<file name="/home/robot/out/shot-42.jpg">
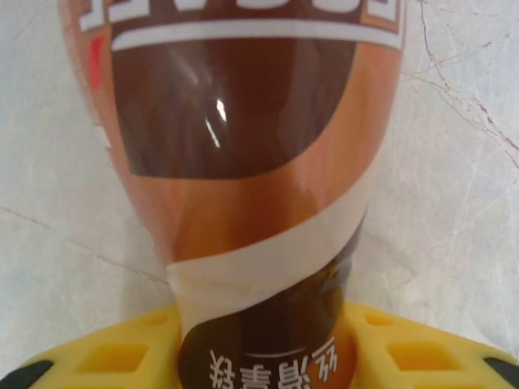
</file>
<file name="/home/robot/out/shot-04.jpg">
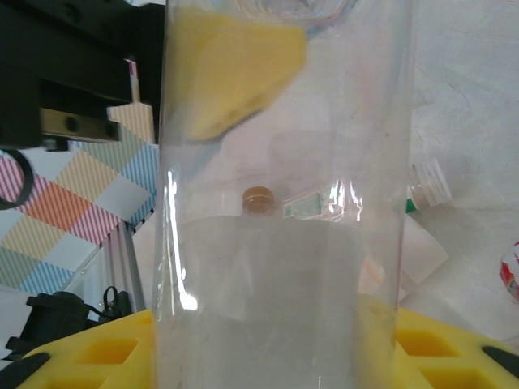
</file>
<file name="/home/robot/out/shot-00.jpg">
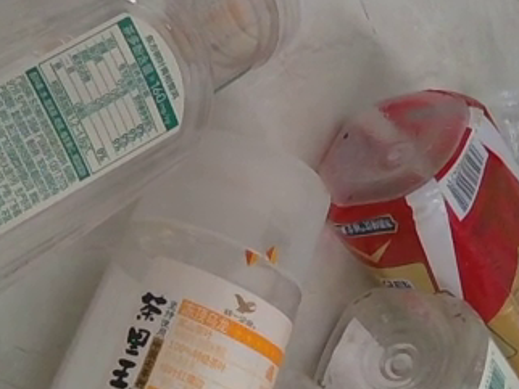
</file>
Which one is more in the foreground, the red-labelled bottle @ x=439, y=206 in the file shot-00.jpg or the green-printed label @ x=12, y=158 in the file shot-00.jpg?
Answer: the green-printed label
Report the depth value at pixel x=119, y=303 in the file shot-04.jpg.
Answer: approximately 52.2 centimetres
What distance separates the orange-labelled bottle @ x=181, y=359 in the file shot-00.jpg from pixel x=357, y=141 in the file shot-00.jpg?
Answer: approximately 14.3 centimetres
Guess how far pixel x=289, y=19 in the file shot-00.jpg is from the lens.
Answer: approximately 26.5 centimetres
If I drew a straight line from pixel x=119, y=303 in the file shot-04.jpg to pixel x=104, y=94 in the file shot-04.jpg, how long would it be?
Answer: approximately 47.9 centimetres
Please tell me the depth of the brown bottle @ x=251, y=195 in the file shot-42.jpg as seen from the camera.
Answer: approximately 4.7 centimetres
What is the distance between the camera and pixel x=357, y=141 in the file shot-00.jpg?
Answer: approximately 27.2 centimetres
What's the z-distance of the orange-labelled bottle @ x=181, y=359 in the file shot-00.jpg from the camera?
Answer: approximately 16.0 centimetres
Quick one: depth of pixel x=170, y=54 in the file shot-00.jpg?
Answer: approximately 15.3 centimetres
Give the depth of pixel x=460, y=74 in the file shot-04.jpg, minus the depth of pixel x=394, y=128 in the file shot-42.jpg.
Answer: 25.5 centimetres
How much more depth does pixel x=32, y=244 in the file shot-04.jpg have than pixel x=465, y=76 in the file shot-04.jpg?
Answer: approximately 30.5 centimetres
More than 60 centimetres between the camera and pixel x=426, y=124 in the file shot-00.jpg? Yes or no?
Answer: no
